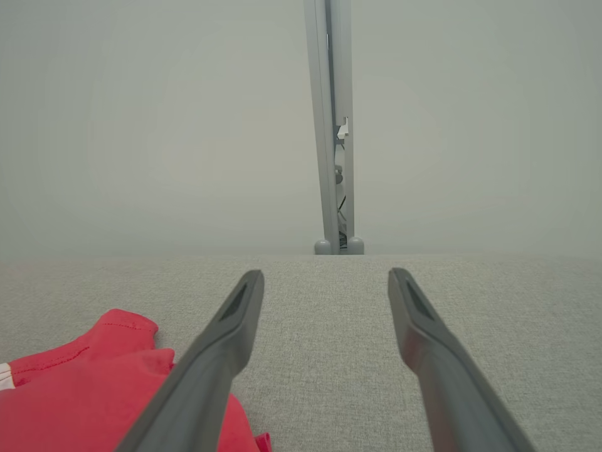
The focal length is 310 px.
- 3D distance between pixel (402, 54) and pixel (495, 376): 21 inches
- pixel (228, 133) vs pixel (513, 403) farther: pixel (228, 133)
- depth of pixel (336, 39): 22 inches
- straight-line distance pixel (336, 39) to pixel (44, 75): 23 inches
- pixel (44, 75) depth from viewpoint: 26 inches
- pixel (513, 403) ↔ pixel (111, 383) distance: 10 inches
- pixel (495, 376) minus pixel (111, 383) depth: 2 inches
